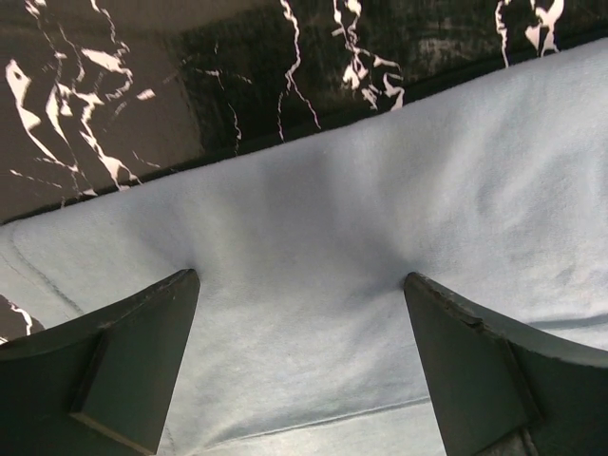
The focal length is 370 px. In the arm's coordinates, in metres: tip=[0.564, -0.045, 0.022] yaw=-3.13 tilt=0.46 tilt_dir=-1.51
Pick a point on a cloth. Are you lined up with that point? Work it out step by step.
Cloth: at (313, 237)
Going straight down, the gripper lands at: (300, 276)
Offset right in the picture ≈ 0.004 m
Offset up in the picture ≈ 0.018 m
Picture right, in the arm's axes = (cos(yaw), sin(yaw)) = (cos(-3.13), sin(-3.13)) = (-1.000, -0.012)
Picture up, in the arm's axes = (-sin(yaw), cos(yaw)) = (0.012, -1.000)
Move = offset right · picture right + offset up · picture up = 0.004 · (-1.000, -0.012) + 0.018 · (0.012, -1.000) = (-0.004, -0.018) m
New position = tip + move = (0.564, -0.045) + (-0.004, -0.018) = (0.560, -0.063) m
Distance to move = √((-0.004)² + (-0.018)²) = 0.018 m
Lined up (within 0.02 m)? 0.018 < 0.02, so yes
